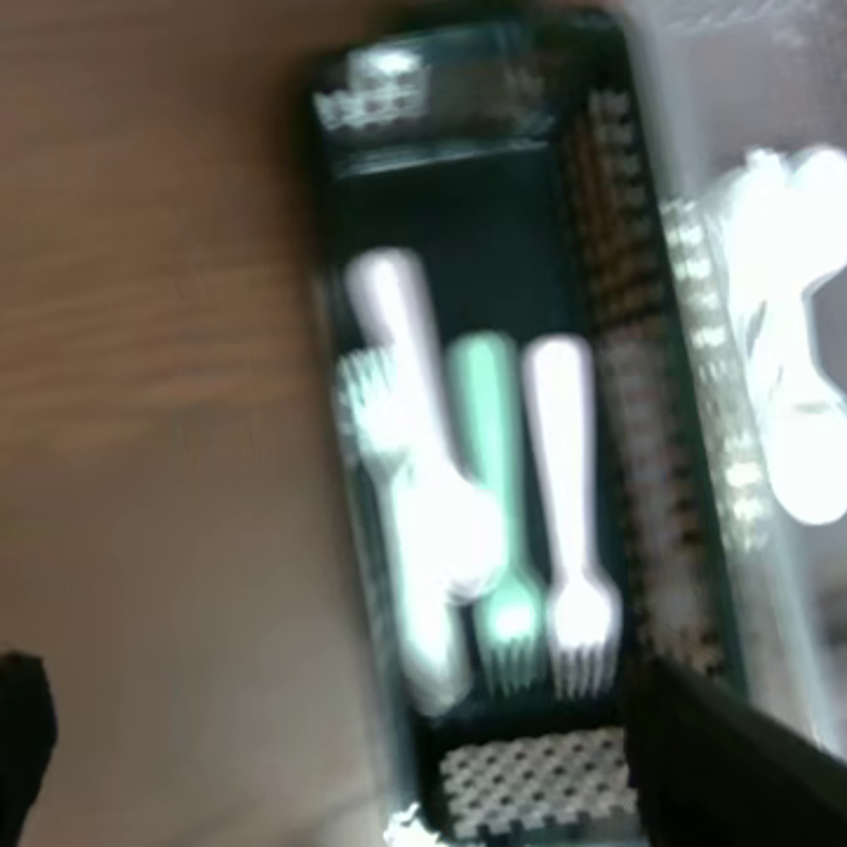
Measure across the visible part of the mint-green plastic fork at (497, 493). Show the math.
Physical span: about 15.9 cm
Edge pixels: (481, 335), (518, 691)
Apparent span = sqrt((518 - 481)^2 + (691 - 335)^2) = 358 px
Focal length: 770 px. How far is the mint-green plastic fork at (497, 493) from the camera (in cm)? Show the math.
Depth = focal length * physical span / apparent span = 770 * 15.9 / 358 = 34.2 cm
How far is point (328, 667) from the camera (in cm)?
35.0
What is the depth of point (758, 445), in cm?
33.2
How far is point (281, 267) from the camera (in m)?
0.358
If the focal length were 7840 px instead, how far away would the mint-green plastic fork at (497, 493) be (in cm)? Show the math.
Depth = focal length * physical span / apparent span = 7840 * 15.9 / 358 = 348.2 cm
